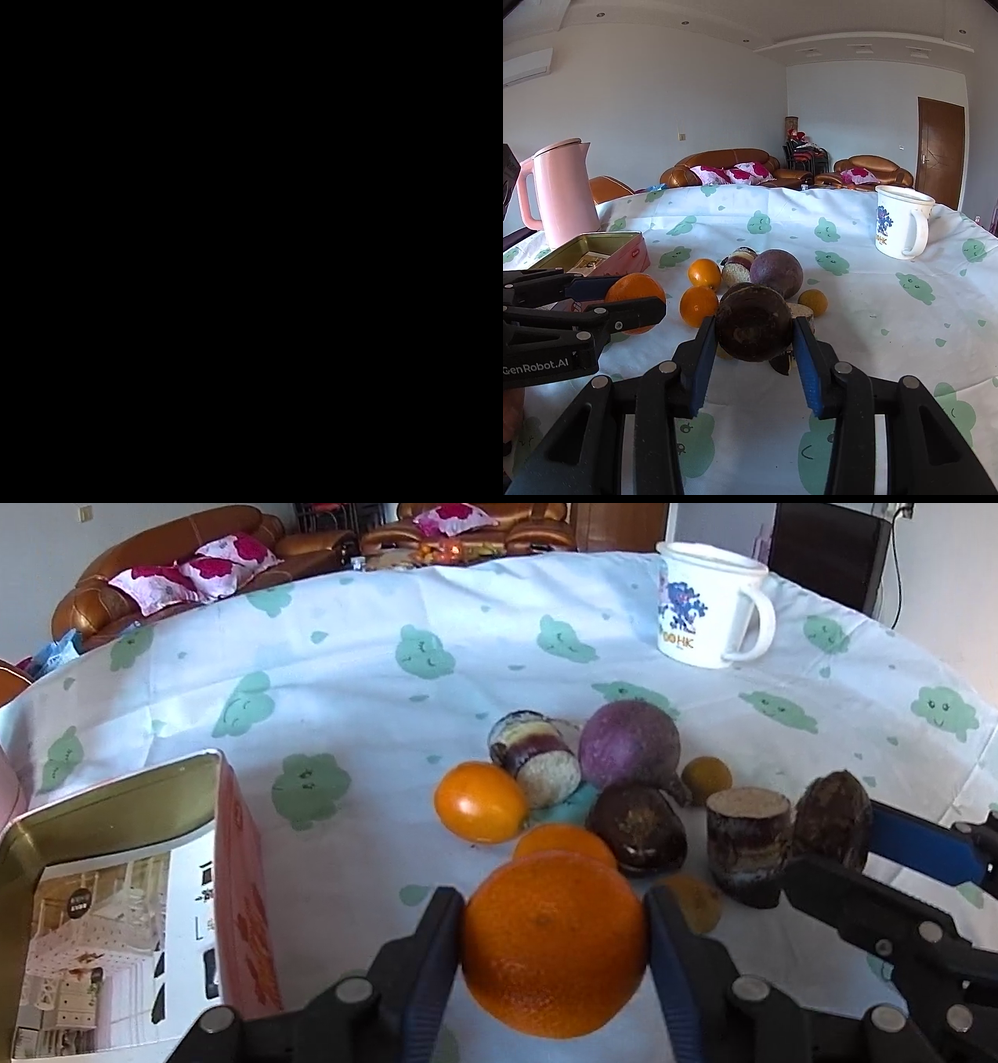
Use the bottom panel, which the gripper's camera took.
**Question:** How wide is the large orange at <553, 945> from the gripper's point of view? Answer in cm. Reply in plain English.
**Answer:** Edge to edge, the large orange at <553, 945> spans 4.2 cm.

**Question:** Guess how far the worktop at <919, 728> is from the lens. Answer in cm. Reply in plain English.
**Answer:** The z-distance from the camera to the worktop at <919, 728> is 31.7 cm.

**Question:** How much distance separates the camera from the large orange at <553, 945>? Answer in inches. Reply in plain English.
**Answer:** The distance between the lens and the large orange at <553, 945> is 3.8 in.

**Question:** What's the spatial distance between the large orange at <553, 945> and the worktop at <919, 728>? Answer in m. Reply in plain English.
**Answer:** The worktop at <919, 728> lies at a distance from the large orange at <553, 945> of about 0.389 m.

